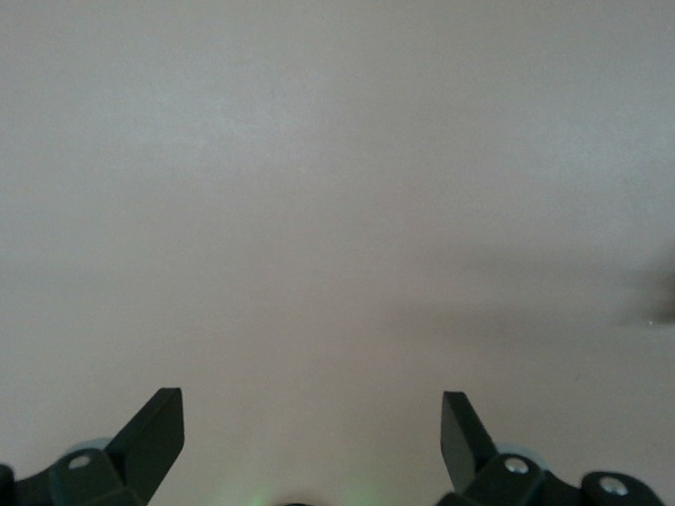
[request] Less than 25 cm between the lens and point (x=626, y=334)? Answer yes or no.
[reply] no
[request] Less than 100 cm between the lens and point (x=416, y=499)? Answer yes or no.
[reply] yes
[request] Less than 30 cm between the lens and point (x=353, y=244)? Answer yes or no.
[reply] no
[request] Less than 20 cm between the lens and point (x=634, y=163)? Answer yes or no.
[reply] no
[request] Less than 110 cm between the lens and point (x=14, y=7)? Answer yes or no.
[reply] yes
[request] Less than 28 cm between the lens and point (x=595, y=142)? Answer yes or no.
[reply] no
